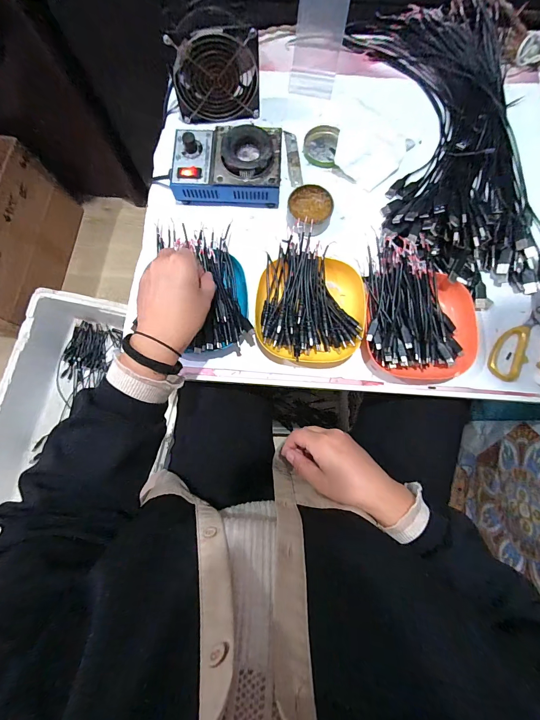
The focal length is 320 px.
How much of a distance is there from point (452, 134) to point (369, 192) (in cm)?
15.6

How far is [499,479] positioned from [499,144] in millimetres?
594

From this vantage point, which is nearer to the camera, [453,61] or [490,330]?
[490,330]

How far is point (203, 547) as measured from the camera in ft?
0.841

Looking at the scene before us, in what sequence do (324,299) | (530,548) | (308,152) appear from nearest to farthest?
(324,299) → (308,152) → (530,548)

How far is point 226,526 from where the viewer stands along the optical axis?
0.289 metres

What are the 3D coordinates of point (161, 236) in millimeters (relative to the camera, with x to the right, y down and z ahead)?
(-141, -161, 419)

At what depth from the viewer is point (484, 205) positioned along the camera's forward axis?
1.375 feet

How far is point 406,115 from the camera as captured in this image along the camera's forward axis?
49.7cm

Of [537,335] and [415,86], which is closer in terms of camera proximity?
[537,335]

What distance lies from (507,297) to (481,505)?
483mm

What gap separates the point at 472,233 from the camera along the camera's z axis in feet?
1.356

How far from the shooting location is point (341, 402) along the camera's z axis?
2.955 ft

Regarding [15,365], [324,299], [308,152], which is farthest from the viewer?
[15,365]

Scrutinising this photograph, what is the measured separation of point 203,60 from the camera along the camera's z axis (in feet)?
1.394

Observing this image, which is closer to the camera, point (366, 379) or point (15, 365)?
point (366, 379)

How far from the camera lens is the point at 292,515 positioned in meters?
0.306

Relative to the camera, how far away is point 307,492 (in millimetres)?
384

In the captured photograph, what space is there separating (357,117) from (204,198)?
0.270m

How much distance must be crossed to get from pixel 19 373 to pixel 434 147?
0.992 meters

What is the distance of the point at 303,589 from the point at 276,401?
66.7 centimetres

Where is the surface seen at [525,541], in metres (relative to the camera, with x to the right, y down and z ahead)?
(0.455, 0.323, 0.575)

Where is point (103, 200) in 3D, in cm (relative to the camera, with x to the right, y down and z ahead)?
(-53.6, -51.2, 104.0)
